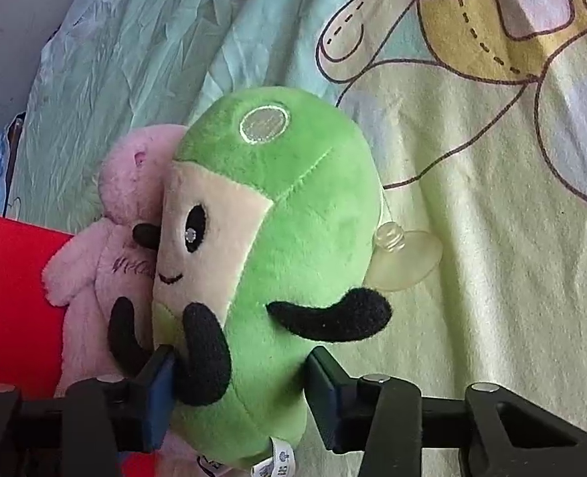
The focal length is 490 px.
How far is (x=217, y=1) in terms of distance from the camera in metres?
0.296

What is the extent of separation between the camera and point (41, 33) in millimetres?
603

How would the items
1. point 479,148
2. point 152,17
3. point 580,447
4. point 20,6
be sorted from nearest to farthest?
1. point 580,447
2. point 479,148
3. point 152,17
4. point 20,6

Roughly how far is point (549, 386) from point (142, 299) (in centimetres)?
15.1

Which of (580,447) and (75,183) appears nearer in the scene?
(580,447)

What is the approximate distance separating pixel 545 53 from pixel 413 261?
0.284 feet

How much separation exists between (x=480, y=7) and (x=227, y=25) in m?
0.166

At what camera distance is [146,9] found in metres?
0.369

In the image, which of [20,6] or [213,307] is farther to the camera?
[20,6]

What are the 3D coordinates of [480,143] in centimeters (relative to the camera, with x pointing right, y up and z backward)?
(6.5, 3.2, -16.2)

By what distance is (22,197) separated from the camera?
0.502m

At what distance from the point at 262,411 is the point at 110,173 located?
0.132m

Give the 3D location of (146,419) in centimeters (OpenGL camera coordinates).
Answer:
(-2.8, -3.5, -9.0)

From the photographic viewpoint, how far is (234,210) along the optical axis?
0.409 feet

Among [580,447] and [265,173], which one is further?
[265,173]

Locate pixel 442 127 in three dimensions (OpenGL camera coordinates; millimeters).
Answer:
(54, 40, -173)

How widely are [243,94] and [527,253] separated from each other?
98 mm

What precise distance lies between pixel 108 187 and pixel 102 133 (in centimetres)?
19.2

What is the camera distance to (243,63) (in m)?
0.258

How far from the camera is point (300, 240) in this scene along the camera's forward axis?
0.399 ft

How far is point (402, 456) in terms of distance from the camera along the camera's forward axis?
0.068 meters

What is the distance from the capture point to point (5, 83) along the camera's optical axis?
27.87 inches

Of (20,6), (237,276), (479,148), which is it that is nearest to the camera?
(237,276)
